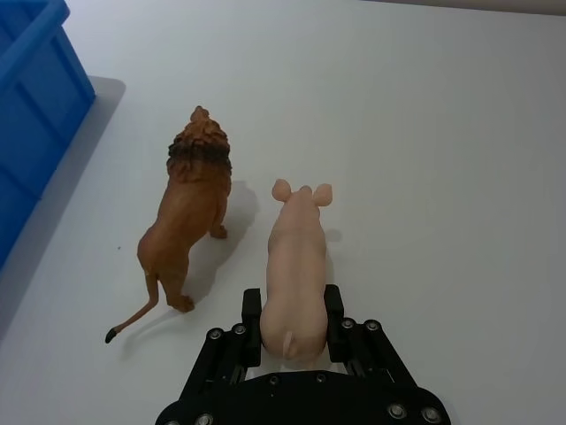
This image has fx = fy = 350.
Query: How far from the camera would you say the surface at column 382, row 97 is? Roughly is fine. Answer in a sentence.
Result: The scene depth at the surface at column 382, row 97 is 11 inches.
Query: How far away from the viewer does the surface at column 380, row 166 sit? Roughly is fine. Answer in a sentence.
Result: The surface at column 380, row 166 sits 10 inches from the camera.
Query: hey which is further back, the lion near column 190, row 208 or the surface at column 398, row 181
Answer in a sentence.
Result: Given the lion near column 190, row 208 and the surface at column 398, row 181, the farther one from the lens is the surface at column 398, row 181.
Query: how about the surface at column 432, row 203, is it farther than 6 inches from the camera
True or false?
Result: true
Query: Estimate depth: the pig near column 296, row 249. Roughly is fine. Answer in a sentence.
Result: The distance from the camera to the pig near column 296, row 249 is 7 inches.
